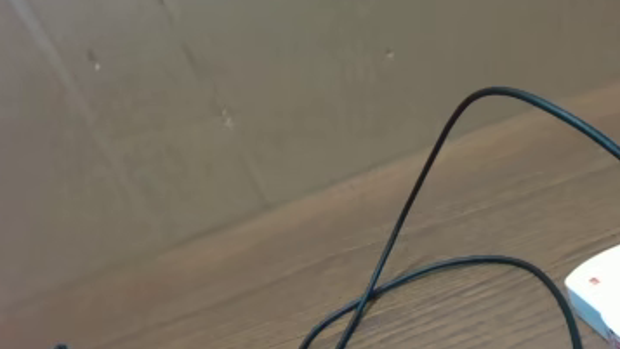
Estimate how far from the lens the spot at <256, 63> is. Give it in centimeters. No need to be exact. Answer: 60 cm.
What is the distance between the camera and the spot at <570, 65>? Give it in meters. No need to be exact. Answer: 0.57 m.
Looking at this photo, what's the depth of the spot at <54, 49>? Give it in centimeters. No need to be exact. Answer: 62 cm.
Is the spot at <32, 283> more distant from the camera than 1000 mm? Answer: No.
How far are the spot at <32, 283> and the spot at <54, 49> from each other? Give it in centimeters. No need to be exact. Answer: 30 cm.
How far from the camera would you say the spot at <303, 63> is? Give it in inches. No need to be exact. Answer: 24 in.
